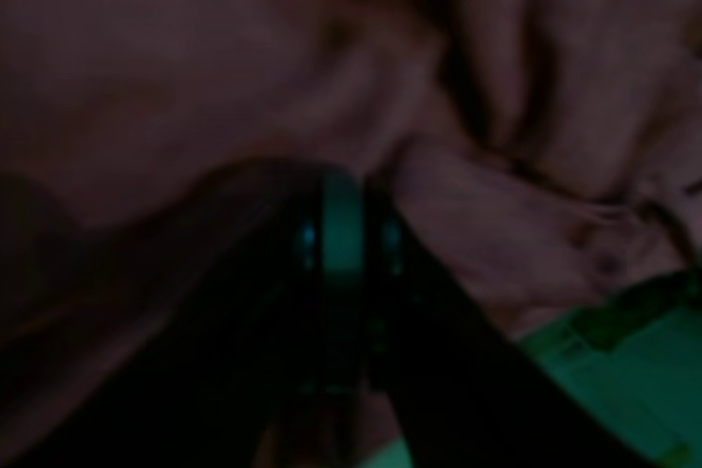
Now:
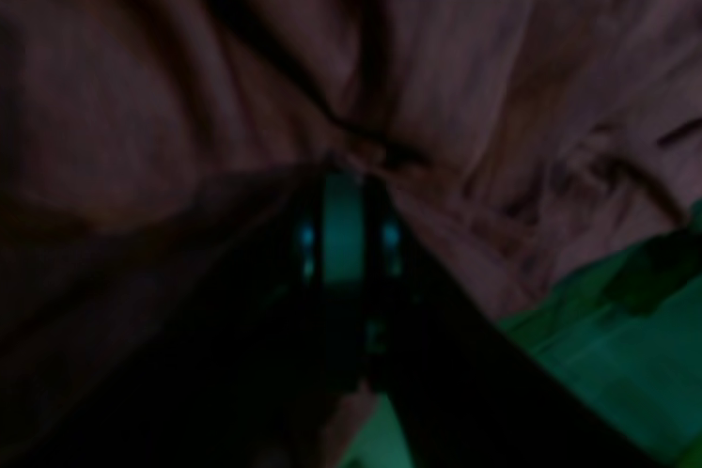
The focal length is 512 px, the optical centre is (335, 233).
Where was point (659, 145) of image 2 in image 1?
[686, 194]
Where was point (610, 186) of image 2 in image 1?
[643, 225]
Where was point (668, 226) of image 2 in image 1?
[680, 264]
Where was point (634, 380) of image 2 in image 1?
[591, 410]
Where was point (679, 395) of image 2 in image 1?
[632, 429]
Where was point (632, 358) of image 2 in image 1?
[592, 389]
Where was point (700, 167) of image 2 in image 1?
out of view
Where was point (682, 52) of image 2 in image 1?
out of view
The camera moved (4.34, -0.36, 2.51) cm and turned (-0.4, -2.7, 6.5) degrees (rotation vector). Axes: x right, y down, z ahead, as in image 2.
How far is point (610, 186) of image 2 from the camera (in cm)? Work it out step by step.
In image 1: (643, 225)
Lens distortion: small
Corrected for the turn = (643, 225) rotated by (0.4, 2.7, -6.5) degrees = (674, 184)
Disparity in x = 674 - 610 = 64 px
Pixels from centre = 674 - 335 = 339 px
Depth = (focal length * move right - pixels from centre * move ahead) / disparity = (512 * 4.34 - 339 * 2.51) / 64 = (2222.08 - 850.89) / 64 = 1371.19 / 64 = 21.4 cm
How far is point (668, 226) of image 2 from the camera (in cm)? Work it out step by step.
In image 1: (680, 264)
Lens distortion: small
Corrected for the turn = (680, 264) rotated by (0.4, 2.7, -6.5) degrees = (717, 219)
Disparity in x = 717 - 668 = 49 px
Pixels from centre = 717 - 335 = 382 px
Depth = (focal length * move right - pixels from centre * move ahead) / disparity = (512 * 4.34 - 382 * 2.51) / 49 = (2222.08 - 958.82) / 49 = 1263.26 / 49 = 25.8 cm
